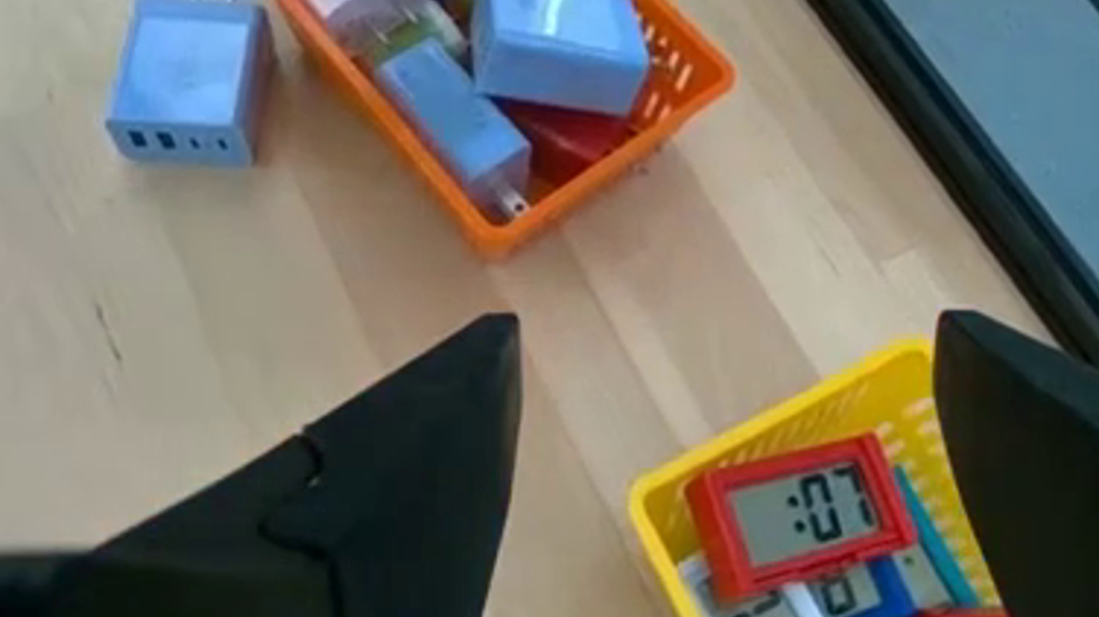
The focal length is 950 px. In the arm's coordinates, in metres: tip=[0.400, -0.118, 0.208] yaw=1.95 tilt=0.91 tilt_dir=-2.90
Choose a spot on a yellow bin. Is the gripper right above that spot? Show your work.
Yellow bin: pixel (846, 548)
Where the gripper would land: (559, 613)
Offset right in the picture ≈ 0.077 m
Offset up in the picture ≈ 0.012 m
Picture right, in the arm's axes = (cos(yaw), sin(yaw)) = (cos(1.95), sin(1.95)) = (-0.370, 0.929)
Picture up, in the arm's axes = (-sin(yaw), cos(yaw)) = (-0.929, -0.370)
Move = offset right · picture right + offset up · picture up = 0.077 · (-0.370, 0.929) + 0.012 · (-0.929, -0.370) = (-0.040, 0.067) m
New position = tip + move = (0.400, -0.118) + (-0.040, 0.067) = (0.360, -0.051) m
Length of the move = √((-0.040)² + 0.067²) = 0.078 m
Lined up (within 0.02 m)? 0.078 ≥ 0.02, so no
